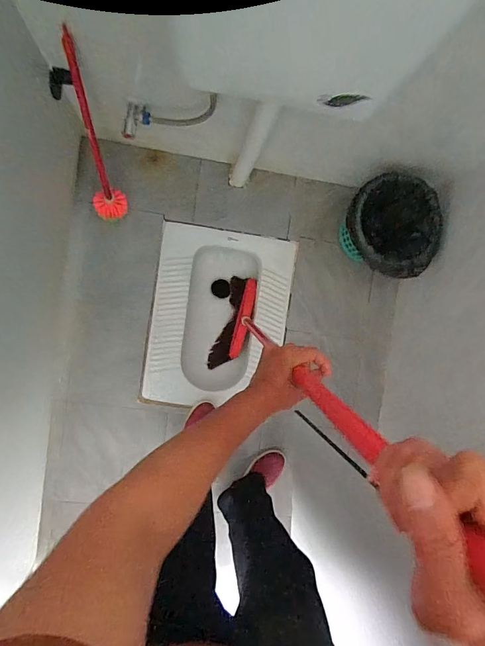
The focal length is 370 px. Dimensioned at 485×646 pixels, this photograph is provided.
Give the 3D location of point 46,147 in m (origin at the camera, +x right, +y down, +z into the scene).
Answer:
(-0.508, -0.455, 0.967)

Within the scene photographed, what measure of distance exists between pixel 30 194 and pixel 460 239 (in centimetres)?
112.8

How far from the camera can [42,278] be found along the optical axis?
41.09 inches

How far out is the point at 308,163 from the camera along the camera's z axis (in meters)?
1.169

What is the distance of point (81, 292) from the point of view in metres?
1.131

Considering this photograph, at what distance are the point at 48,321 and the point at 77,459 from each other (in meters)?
0.441

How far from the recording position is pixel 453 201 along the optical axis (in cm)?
99.9

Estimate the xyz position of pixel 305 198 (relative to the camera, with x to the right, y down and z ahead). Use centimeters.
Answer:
(20.7, -40.6, 121.6)

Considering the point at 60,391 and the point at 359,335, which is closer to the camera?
the point at 60,391

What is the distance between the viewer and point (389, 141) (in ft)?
3.450

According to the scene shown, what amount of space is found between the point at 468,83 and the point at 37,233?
3.691 ft

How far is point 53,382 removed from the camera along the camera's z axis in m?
1.113

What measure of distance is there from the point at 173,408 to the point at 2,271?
62.7 cm

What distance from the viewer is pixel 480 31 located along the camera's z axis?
0.797 metres

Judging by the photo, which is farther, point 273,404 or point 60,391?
point 60,391

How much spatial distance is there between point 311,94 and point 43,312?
38.52 inches

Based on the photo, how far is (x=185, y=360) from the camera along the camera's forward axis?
4.542 ft

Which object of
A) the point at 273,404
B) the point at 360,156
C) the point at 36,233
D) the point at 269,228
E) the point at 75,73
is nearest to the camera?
the point at 273,404

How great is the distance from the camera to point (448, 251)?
1.030 m

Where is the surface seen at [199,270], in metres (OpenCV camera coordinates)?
(-0.160, -0.194, 1.370)

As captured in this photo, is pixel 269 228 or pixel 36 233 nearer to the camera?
pixel 36 233

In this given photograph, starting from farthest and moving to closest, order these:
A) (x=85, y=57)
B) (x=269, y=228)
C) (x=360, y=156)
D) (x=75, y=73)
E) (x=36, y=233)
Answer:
(x=269, y=228) > (x=360, y=156) > (x=36, y=233) > (x=85, y=57) > (x=75, y=73)

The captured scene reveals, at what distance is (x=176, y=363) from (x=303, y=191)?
27.62 inches
